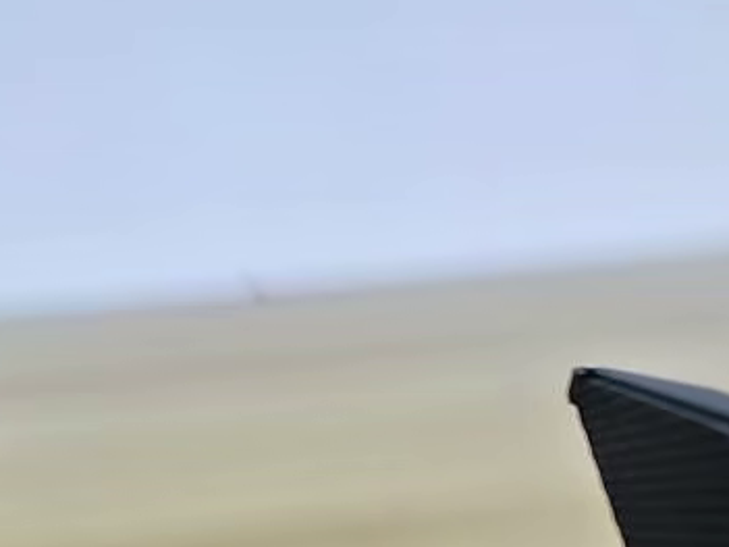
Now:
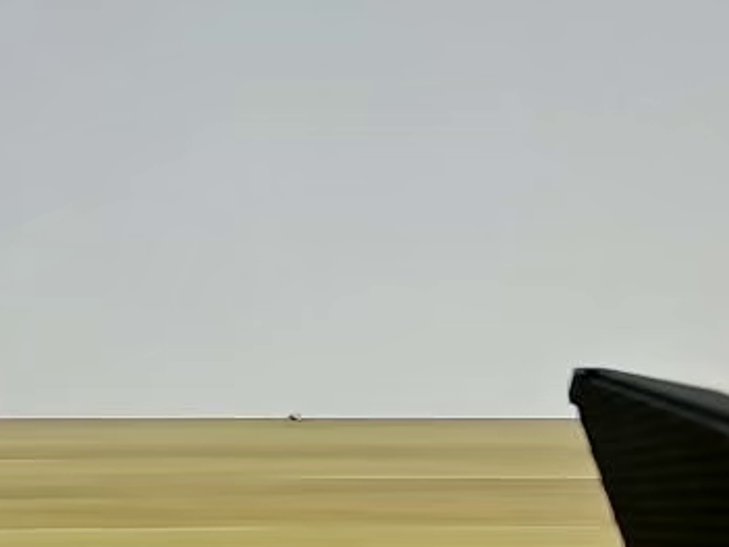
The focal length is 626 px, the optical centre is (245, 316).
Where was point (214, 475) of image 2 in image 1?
[191, 352]
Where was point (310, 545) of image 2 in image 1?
[300, 407]
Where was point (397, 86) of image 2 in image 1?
out of view
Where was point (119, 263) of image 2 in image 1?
[61, 137]
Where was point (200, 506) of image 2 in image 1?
[180, 382]
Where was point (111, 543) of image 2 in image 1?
[91, 425]
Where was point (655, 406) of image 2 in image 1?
on the gripper
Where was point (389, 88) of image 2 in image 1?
out of view
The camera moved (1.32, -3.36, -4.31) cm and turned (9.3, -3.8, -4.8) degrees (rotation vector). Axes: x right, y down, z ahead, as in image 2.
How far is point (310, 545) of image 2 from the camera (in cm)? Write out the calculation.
Match in image 1: (300, 407)
Lens distortion: small
Without the rotation = (300, 407) rotated by (-9.3, 3.8, 4.8) degrees = (333, 522)
Parallax in x = 333 - 310 = 23 px
Pixels from centre = 333 - 245 = 88 px
Depth = (focal length * move right - pixels from centre * move ahead) / parallax = (626 * 1.32 - 88 * (-4.31)) / 23 = (826.32 - (-379.28)) / 23 = 1205.6 / 23 = 52.4 cm
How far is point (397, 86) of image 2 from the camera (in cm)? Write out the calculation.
Match in image 1: out of view, so can't triangulate
Estimated depth ≈ 80.3 cm
